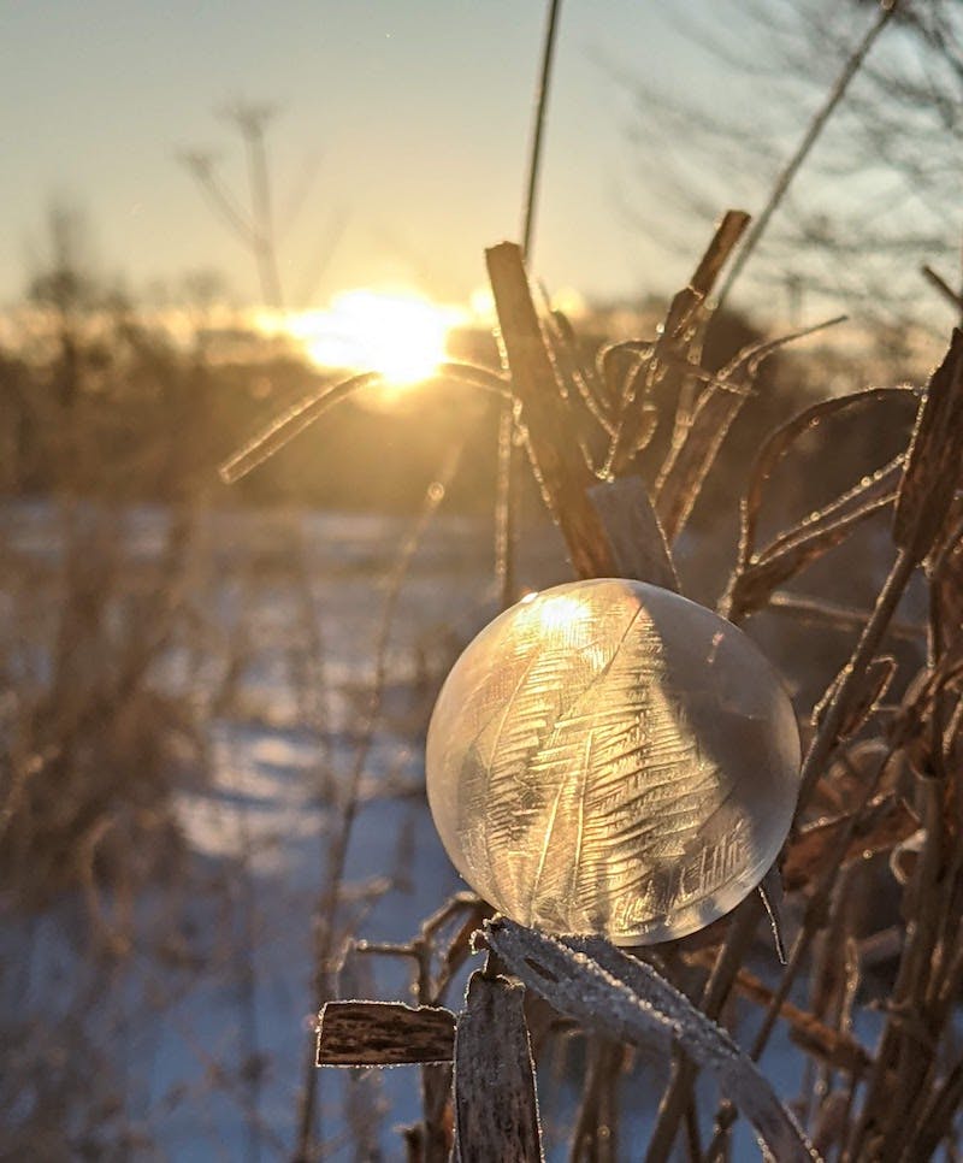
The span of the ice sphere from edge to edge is 4.5 cm.
